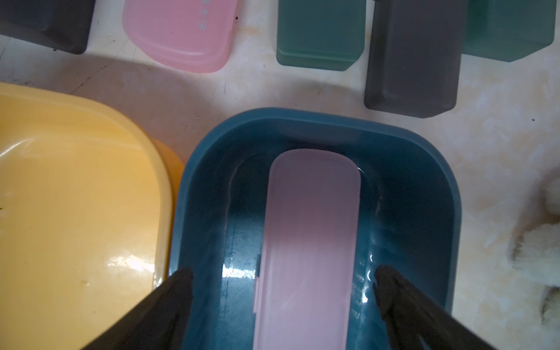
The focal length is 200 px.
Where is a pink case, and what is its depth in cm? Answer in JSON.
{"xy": [304, 280], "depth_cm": 15.9}
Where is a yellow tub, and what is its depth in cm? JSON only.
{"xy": [90, 183], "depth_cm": 15.5}
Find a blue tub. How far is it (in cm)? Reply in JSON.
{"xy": [409, 225], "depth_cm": 15.5}
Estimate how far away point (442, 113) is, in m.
0.196
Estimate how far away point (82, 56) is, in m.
0.158
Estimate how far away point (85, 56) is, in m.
0.159
